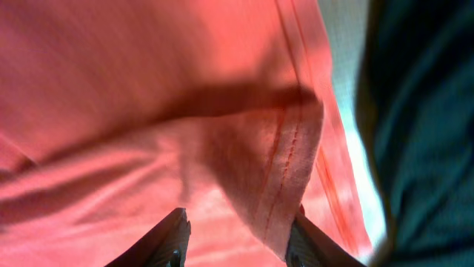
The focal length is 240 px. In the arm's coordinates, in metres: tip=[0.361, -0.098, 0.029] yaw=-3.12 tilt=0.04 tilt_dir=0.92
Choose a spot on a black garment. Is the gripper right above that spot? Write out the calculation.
Black garment: pixel (420, 64)
Spot straight below the gripper: (236, 178)
Error right in the picture ≈ 0.069 m
Error up in the picture ≈ 0.057 m
Picture right, in the arm's axes = (cos(yaw), sin(yaw)) = (cos(-3.12), sin(-3.12)) = (-1.000, -0.022)
Picture up, in the arm's axes = (-sin(yaw), cos(yaw)) = (0.022, -1.000)
Move = error right × picture right + error up × picture up = 0.069 × (-1.000, -0.022) + 0.057 × (0.022, -1.000) = (-0.068, -0.059) m
Target = tip + move = (0.361, -0.098) + (-0.068, -0.059) = (0.293, -0.157) m
Distance to move = √((-0.068)² + (-0.059)²) = 0.090 m
Lined up (within 0.02 m)? 0.090 ≥ 0.02, so no
